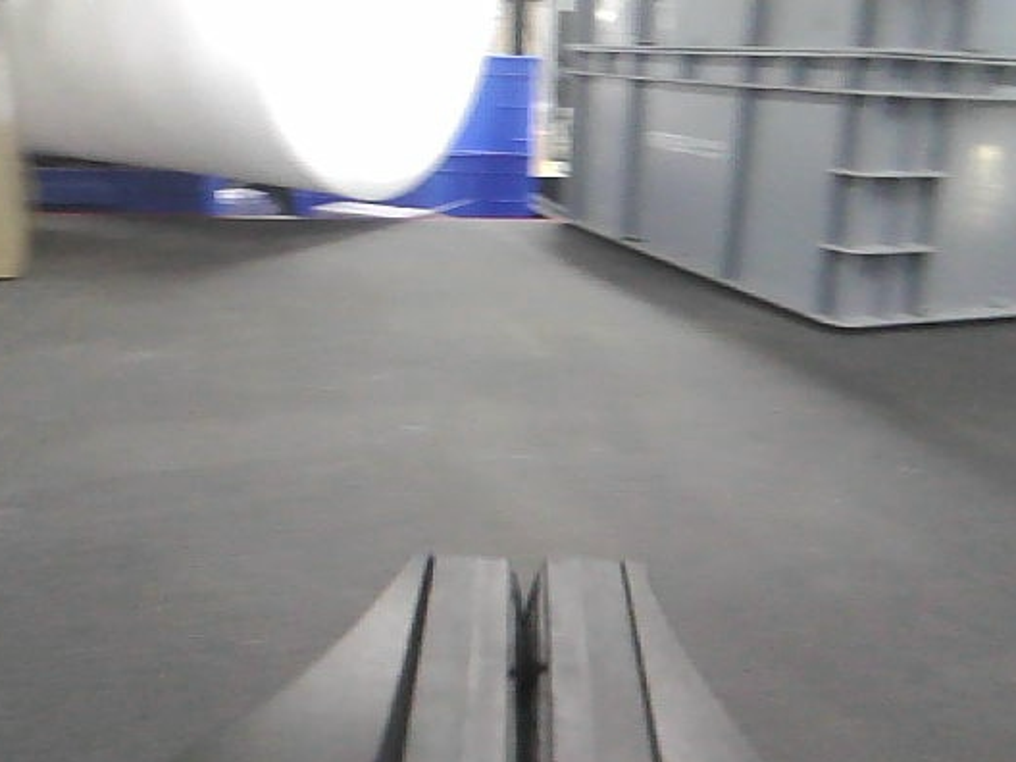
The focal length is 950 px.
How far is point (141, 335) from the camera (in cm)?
72.7
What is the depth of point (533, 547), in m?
0.447
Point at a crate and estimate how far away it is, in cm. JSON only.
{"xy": [849, 187], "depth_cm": 79.0}
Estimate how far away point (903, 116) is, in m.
0.777
